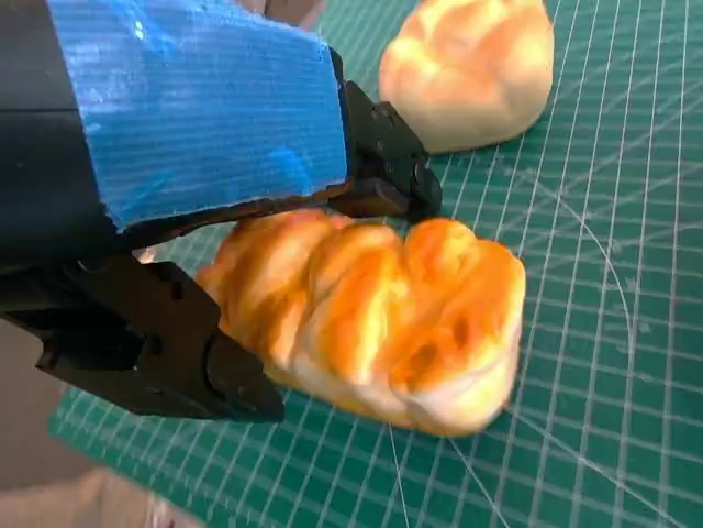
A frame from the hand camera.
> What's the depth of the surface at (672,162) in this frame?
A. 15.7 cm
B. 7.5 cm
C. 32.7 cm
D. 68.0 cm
A. 15.7 cm
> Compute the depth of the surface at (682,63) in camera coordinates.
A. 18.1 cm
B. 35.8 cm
A. 18.1 cm
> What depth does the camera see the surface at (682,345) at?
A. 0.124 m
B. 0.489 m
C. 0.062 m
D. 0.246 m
A. 0.124 m
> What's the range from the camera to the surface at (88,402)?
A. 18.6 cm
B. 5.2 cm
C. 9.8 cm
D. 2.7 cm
A. 18.6 cm
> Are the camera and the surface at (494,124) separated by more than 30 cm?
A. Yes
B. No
B. No
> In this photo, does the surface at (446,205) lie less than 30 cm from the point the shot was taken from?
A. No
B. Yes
B. Yes
